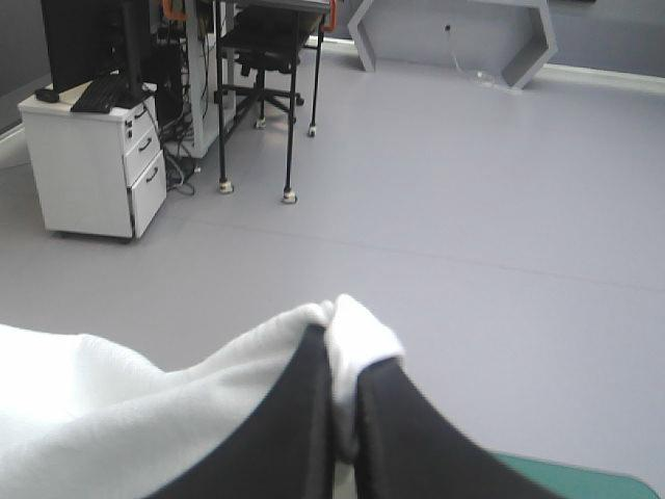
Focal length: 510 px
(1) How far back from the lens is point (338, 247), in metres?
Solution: about 2.31 m
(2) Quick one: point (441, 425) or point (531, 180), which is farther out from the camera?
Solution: point (531, 180)
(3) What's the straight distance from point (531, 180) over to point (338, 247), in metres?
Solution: about 1.45 m
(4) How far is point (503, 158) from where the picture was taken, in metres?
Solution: about 3.31 m
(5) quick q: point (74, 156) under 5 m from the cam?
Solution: yes
